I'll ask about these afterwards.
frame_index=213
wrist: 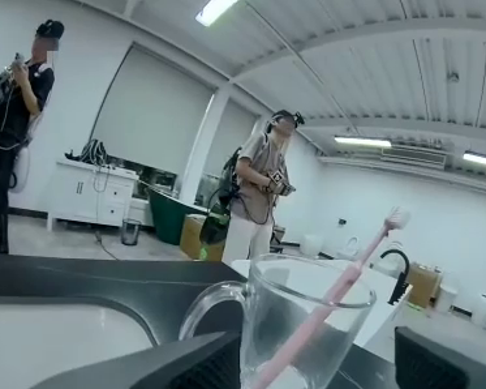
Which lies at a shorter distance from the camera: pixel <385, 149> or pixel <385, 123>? pixel <385, 123>
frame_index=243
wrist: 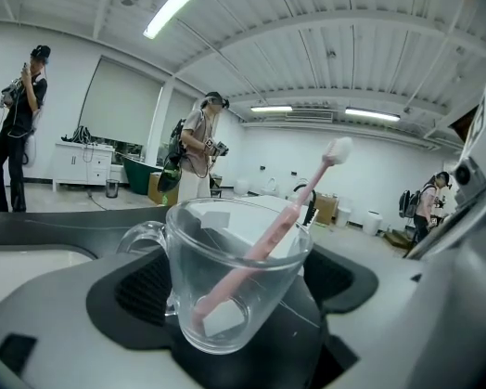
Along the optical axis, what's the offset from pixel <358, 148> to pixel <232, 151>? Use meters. 1.74 metres
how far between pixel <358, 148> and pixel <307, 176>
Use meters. 1.67 metres
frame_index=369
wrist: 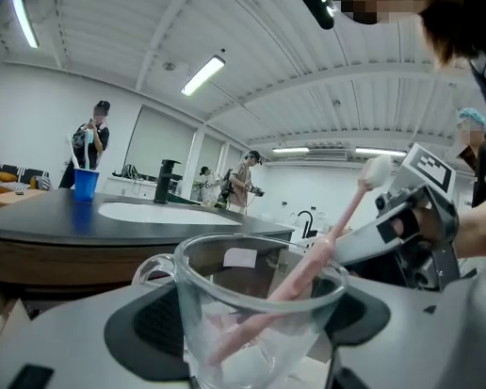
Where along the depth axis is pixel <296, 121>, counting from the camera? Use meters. 3.12 metres
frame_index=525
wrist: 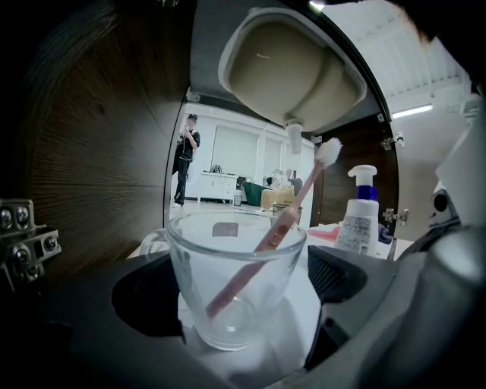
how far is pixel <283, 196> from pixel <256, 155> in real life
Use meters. 2.13 metres
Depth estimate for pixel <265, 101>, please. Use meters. 0.29 metres
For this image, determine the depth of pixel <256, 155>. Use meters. 4.11 metres
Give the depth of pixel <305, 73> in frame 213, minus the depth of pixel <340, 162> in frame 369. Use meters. -0.99 metres
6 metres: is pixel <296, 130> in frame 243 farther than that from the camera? no
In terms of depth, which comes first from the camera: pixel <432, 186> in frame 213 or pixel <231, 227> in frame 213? pixel <231, 227> in frame 213
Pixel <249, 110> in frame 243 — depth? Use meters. 4.13 metres
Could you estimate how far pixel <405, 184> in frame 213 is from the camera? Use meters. 3.24 metres
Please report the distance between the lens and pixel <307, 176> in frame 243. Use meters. 3.96 metres
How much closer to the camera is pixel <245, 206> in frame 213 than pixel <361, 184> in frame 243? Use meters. 1.72 metres
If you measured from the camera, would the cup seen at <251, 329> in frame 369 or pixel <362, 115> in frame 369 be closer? the cup seen at <251, 329> in frame 369
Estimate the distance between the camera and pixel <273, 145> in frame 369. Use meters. 4.61 metres
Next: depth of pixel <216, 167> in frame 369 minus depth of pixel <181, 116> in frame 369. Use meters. 1.13 metres
